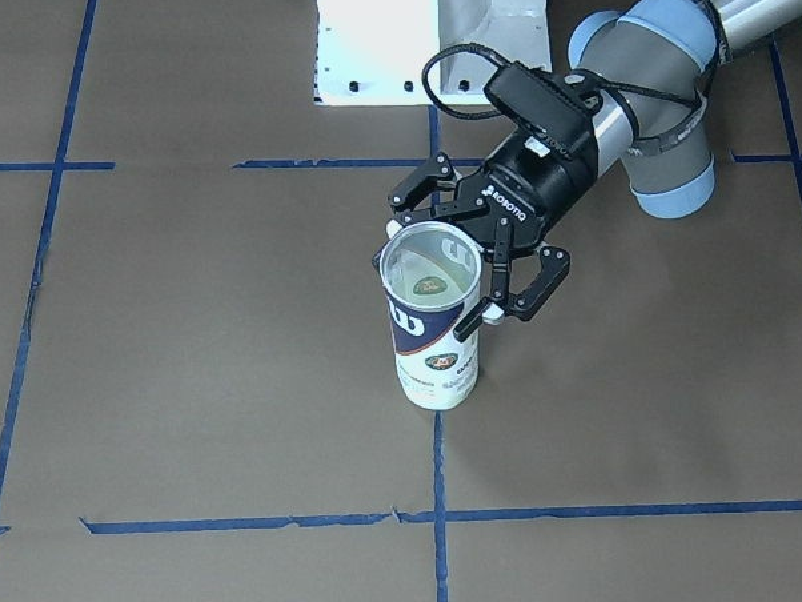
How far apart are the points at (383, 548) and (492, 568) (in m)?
0.098
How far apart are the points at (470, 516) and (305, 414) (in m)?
0.187
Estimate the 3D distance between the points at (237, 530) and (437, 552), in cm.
17.9
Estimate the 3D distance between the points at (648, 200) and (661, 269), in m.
0.120
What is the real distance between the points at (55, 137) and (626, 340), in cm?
64.4
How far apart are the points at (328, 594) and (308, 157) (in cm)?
47.4
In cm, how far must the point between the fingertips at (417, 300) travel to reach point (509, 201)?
10.5
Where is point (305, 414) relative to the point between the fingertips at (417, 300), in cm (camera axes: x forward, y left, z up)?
16.1, 12.1, -9.0
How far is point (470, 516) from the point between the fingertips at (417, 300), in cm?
22.2
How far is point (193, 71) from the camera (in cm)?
102.8
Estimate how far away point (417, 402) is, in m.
0.874
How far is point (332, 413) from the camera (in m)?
0.873
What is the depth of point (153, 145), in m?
0.988
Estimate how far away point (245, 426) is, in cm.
86.2
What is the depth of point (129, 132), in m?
0.992
